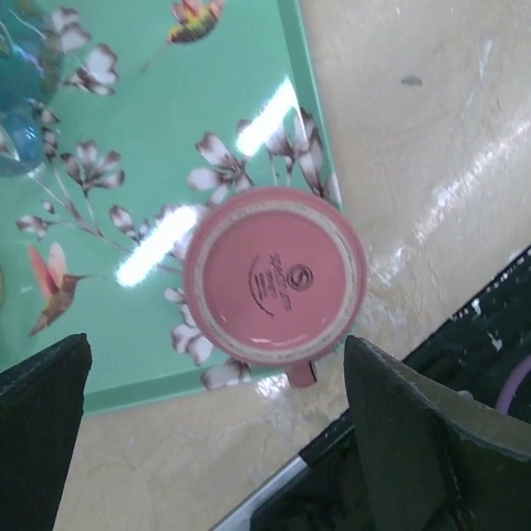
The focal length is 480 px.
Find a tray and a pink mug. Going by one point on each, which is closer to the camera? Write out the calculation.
Tray: at (184, 122), depth ≈ 31.8 cm
Pink mug: at (274, 276), depth ≈ 21.9 cm
Depths: 21.9 < 31.8
Answer: pink mug
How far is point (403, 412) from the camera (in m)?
0.096
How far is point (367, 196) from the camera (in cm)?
32.7
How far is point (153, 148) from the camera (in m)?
0.321
